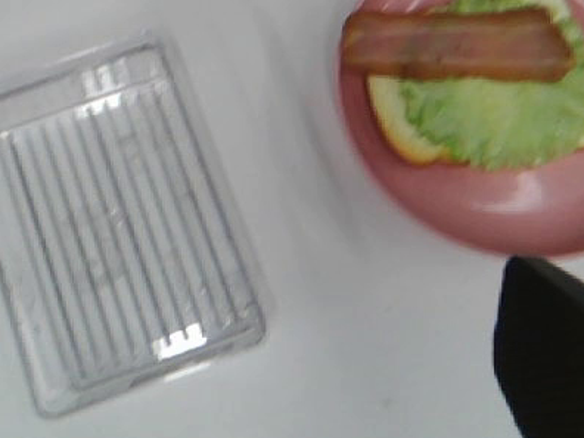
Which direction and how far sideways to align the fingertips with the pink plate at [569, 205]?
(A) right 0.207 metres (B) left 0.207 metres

(A) right 0.207 metres

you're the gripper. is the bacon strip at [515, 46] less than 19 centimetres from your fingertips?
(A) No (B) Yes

(A) No

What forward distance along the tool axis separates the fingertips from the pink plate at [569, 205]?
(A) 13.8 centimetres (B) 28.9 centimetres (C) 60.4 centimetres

(B) 28.9 centimetres

